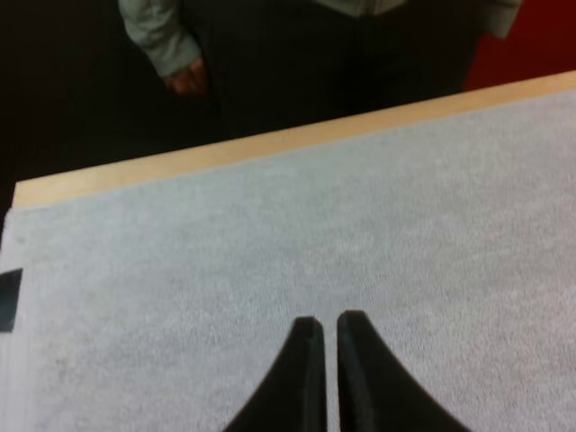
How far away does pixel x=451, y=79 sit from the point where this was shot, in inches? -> Its depth is about 32.7 in.
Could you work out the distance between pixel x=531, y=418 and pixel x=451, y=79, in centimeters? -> roughly 58.3 cm
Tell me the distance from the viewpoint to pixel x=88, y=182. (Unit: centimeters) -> Approximately 67.6 cm.
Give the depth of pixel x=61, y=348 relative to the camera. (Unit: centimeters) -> I'd estimate 48.6 cm.
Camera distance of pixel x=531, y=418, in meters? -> I'd estimate 0.371 m.
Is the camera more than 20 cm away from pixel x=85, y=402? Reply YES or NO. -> YES.
